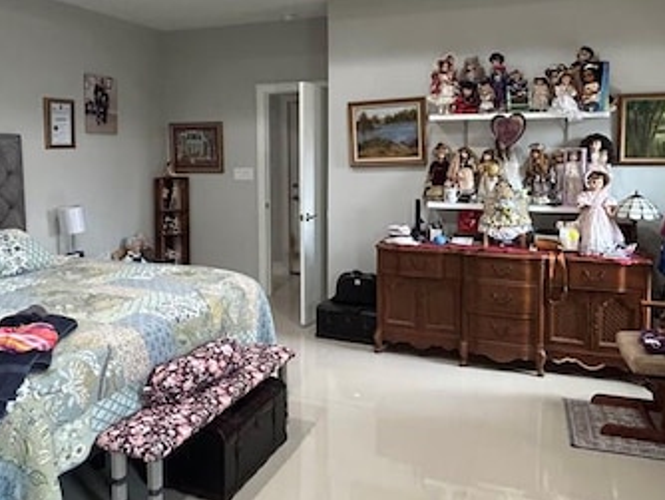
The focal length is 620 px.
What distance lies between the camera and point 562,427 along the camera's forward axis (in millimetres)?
3510

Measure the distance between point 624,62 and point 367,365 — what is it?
8.97 ft

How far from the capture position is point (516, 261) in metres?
4.13

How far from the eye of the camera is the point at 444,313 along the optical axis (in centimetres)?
444

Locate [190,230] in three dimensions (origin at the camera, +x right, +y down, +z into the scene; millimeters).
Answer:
(-1463, -220, 6225)

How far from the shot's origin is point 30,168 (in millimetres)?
4575

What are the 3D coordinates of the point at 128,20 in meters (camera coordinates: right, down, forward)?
(-1.90, -2.13, 5.44)

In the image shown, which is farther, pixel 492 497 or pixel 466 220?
pixel 466 220

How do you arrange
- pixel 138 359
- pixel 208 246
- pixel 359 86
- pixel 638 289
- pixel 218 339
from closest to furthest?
pixel 138 359 < pixel 218 339 < pixel 638 289 < pixel 359 86 < pixel 208 246

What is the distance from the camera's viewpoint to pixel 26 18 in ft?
14.5

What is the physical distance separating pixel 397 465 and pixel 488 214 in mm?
1952

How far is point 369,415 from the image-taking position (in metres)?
3.63

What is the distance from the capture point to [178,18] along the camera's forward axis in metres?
5.39

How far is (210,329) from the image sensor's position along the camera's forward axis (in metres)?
3.26

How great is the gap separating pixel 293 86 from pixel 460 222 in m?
2.08

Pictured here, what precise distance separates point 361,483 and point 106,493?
45.1 inches

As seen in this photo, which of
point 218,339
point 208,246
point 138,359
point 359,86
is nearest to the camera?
point 138,359

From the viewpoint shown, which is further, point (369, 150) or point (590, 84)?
point (369, 150)

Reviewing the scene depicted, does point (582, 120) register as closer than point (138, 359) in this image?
No

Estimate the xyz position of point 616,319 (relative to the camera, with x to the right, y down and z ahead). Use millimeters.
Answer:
(1781, 420, 4049)

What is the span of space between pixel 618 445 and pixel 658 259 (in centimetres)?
153

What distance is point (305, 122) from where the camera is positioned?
4.97 meters

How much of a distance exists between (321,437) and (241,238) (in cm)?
302
